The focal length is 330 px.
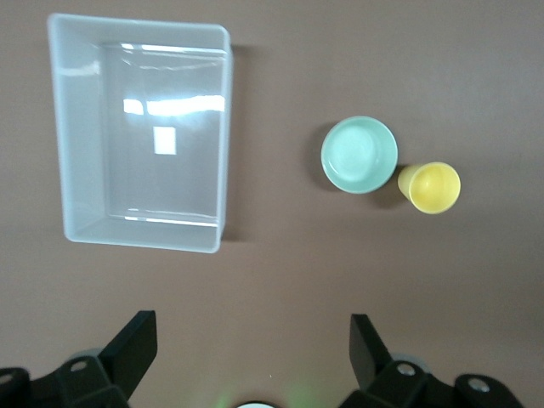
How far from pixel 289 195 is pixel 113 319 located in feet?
1.383

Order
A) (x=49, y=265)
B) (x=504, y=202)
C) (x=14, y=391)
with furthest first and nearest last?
1. (x=49, y=265)
2. (x=504, y=202)
3. (x=14, y=391)

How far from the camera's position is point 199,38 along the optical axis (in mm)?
471

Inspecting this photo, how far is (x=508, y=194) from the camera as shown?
0.572 metres

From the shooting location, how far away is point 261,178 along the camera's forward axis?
0.575 meters

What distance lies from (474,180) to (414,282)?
0.210 metres

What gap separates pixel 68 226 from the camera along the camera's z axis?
1.651ft

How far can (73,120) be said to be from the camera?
495 mm

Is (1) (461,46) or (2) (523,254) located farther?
(2) (523,254)

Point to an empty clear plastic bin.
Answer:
(59, 127)

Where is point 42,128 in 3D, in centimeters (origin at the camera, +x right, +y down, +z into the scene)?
(-40.2, -13.6, 56.4)

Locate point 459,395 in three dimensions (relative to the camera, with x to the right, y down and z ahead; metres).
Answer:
(0.053, 0.054, 0.094)

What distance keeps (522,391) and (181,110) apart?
84.3 centimetres

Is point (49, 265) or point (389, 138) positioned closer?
point (389, 138)

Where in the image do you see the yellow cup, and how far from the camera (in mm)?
[431,187], 529 mm

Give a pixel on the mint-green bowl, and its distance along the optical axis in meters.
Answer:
[359, 155], 0.563 meters

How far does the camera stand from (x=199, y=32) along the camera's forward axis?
444mm

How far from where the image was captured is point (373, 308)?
62.2 cm

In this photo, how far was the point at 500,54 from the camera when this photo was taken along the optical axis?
524 mm

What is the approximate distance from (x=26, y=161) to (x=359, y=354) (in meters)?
0.664
